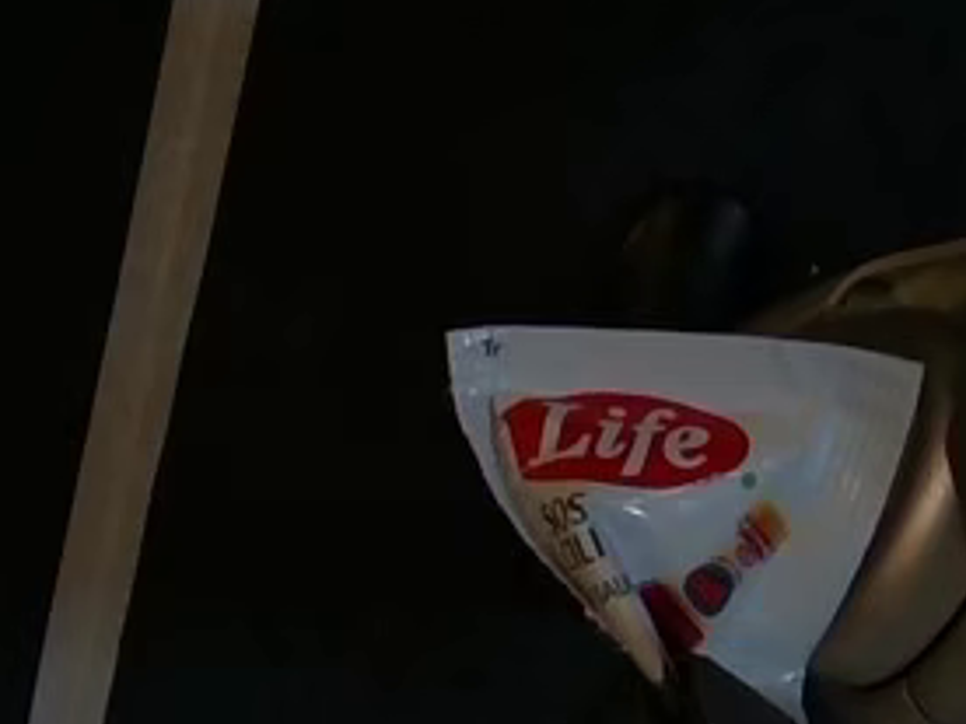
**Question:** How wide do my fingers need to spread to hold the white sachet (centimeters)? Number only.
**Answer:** 3.5

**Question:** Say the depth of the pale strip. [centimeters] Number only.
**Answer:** 64.8

